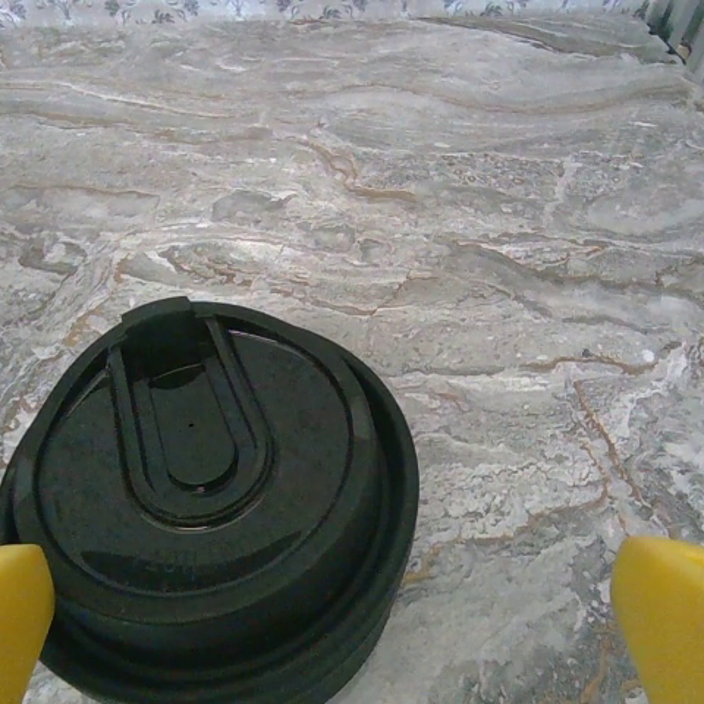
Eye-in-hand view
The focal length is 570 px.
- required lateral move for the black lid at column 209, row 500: Left
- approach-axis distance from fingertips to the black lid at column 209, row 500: 0.5 inches
